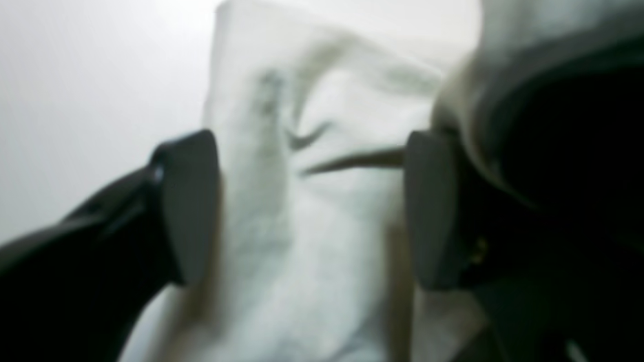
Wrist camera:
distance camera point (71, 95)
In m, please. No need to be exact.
0.15 metres
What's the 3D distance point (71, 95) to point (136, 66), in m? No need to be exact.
0.03 metres
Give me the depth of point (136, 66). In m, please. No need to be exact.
0.15 metres
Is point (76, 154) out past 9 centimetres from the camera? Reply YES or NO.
YES
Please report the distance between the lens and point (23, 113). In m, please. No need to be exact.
0.15 metres
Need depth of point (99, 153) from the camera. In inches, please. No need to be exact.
6 inches
